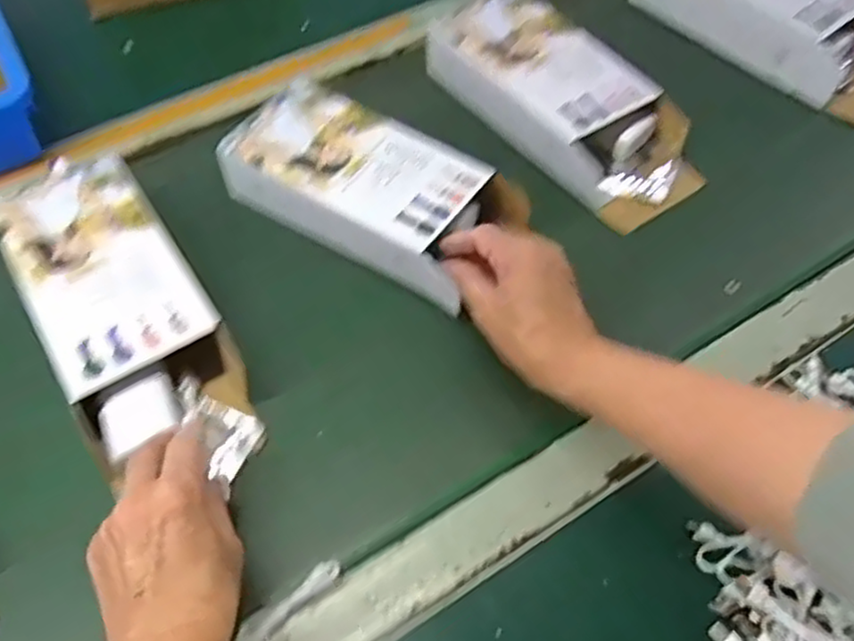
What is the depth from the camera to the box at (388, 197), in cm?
54.2
